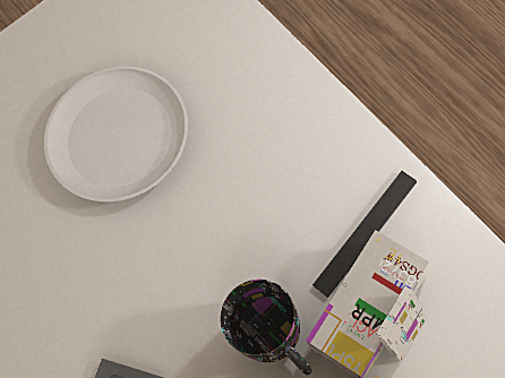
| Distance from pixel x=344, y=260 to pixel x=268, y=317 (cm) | 11 cm |
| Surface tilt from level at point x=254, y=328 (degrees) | 0° |
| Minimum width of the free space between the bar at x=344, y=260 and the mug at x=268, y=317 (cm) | 3 cm |
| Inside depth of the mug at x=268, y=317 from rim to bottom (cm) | 7 cm |
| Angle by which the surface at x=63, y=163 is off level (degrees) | 30° |
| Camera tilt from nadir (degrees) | 21° |
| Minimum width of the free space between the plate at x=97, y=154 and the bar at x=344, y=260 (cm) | 22 cm |
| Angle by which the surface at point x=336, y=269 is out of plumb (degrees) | 89° |
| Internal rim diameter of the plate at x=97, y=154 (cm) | 17 cm |
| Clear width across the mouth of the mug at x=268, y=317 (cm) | 7 cm |
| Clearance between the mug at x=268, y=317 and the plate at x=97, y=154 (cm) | 18 cm |
